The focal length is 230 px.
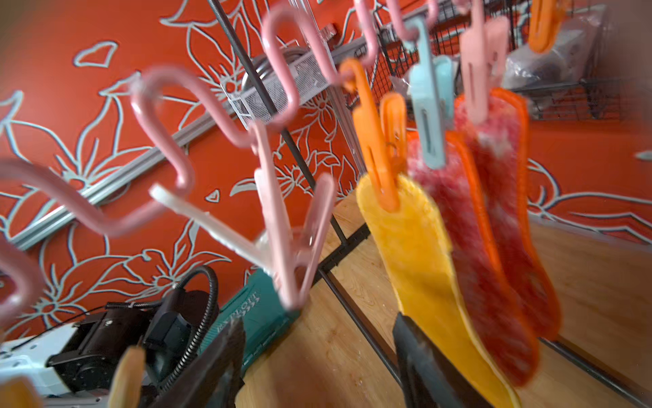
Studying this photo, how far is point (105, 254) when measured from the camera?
0.566 meters

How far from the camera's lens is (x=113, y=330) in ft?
0.995

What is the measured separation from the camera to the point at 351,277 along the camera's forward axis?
551 mm

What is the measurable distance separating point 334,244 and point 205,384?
608 mm

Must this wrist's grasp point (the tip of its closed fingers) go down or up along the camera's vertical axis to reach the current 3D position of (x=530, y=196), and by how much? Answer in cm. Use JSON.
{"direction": "up", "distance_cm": 5.6}

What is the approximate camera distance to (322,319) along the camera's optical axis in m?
0.504

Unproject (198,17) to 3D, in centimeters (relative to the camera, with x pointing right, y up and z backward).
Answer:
(-28.5, 40.1, -54.0)

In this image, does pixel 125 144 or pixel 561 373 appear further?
pixel 125 144

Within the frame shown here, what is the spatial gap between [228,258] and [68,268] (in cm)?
35.7

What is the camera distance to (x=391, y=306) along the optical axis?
1.491ft

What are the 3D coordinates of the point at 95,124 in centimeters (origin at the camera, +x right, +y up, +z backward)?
(-48.9, 15.1, -49.9)

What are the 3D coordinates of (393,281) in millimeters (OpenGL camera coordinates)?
(46, -48, -141)

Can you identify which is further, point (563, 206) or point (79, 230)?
point (79, 230)

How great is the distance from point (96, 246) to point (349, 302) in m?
0.620

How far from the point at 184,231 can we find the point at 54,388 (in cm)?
37.7

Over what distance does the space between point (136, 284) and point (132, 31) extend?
1.877 ft

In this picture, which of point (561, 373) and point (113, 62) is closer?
point (561, 373)

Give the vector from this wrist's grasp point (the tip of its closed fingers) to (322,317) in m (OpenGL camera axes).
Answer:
(0.008, -0.194, -0.413)

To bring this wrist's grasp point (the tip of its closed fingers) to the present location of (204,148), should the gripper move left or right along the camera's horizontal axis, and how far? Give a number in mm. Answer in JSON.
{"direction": "left", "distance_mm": 309}

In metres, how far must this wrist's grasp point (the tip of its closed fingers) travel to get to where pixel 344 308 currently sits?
0.442

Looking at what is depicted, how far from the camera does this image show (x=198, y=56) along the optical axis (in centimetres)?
55.8

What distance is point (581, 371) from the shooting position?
285mm

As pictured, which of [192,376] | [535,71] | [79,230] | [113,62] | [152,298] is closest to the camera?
[192,376]

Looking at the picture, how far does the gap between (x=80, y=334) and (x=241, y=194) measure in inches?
17.33

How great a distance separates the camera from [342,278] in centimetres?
56.1

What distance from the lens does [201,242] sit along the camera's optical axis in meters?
0.668

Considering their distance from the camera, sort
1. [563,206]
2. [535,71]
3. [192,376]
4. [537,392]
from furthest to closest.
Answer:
[563,206] > [537,392] > [535,71] > [192,376]
